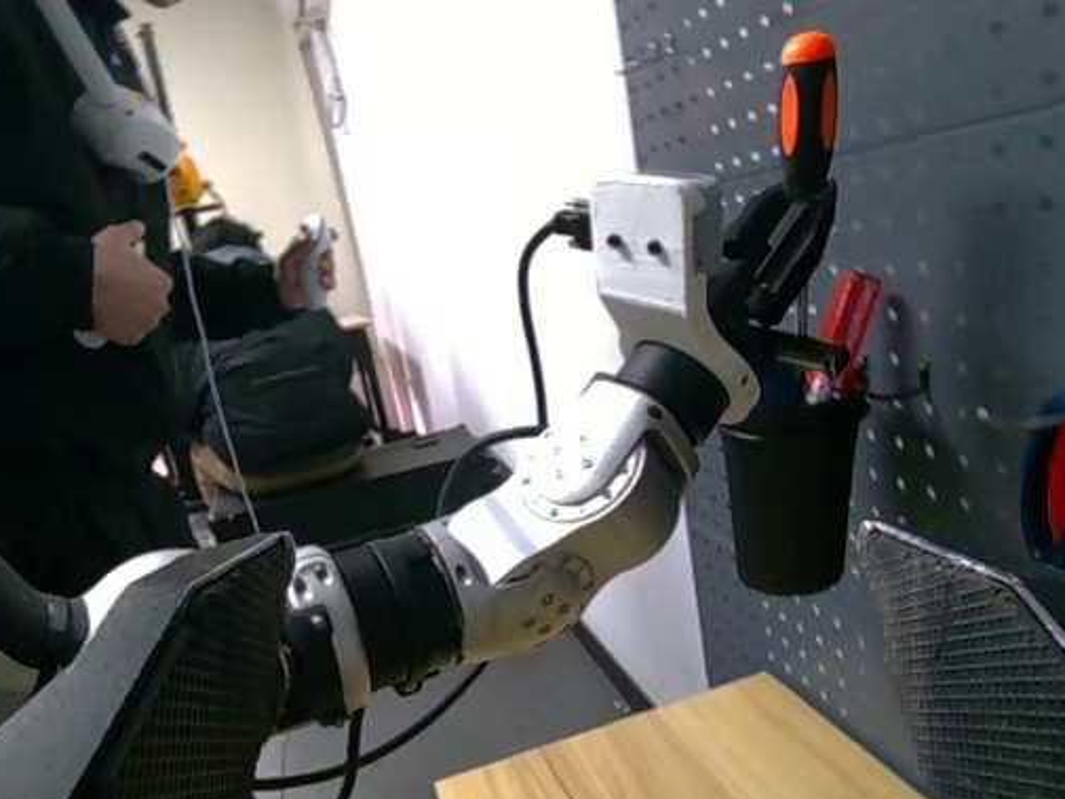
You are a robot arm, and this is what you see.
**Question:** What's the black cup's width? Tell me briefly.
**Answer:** That'd be about 0.065 metres.

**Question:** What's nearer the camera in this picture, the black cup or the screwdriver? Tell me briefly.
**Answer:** the screwdriver

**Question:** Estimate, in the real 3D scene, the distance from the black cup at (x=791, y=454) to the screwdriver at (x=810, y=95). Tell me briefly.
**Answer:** Approximately 0.168 metres.

